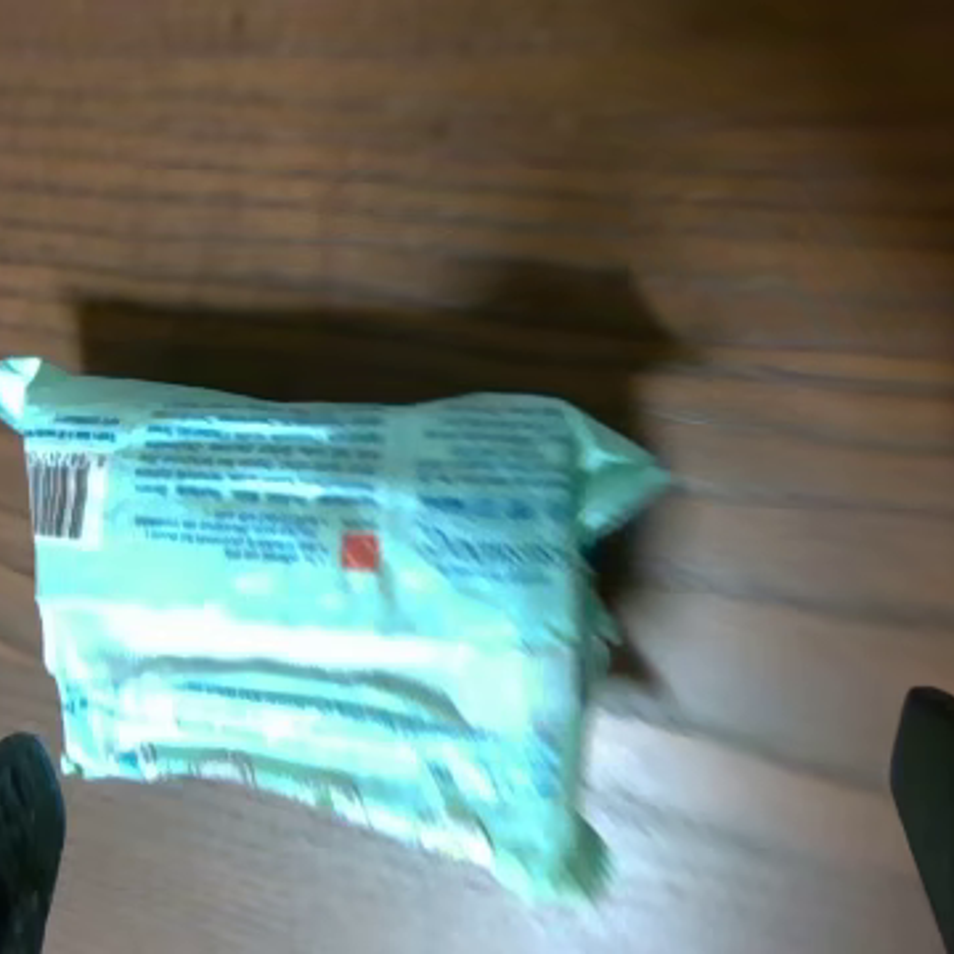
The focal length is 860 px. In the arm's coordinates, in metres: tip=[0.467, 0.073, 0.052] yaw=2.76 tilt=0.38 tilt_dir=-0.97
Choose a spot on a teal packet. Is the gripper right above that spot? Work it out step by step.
Teal packet: at (327, 621)
Where the gripper would land: (507, 691)
Error right in the picture ≈ -0.026 m
Error up in the picture ≈ 0.007 m
Picture right, in the arm's axes = (cos(yaw), sin(yaw)) = (cos(2.76), sin(2.76)) = (-0.928, 0.372)
Picture up, in the arm's axes = (-sin(yaw), cos(yaw)) = (-0.372, -0.928)
Move = error right × picture right + error up × picture up = -0.026 × (-0.928, 0.372) + 0.007 × (-0.372, -0.928) = (0.022, -0.016) m
Target = tip + move = (0.467, 0.073) + (0.022, -0.016) = (0.489, 0.057) m
Length of the move = √(0.022² + (-0.016)²) = 0.027 m
Lined up (within 0.02 m)? 0.027 ≥ 0.02, so no
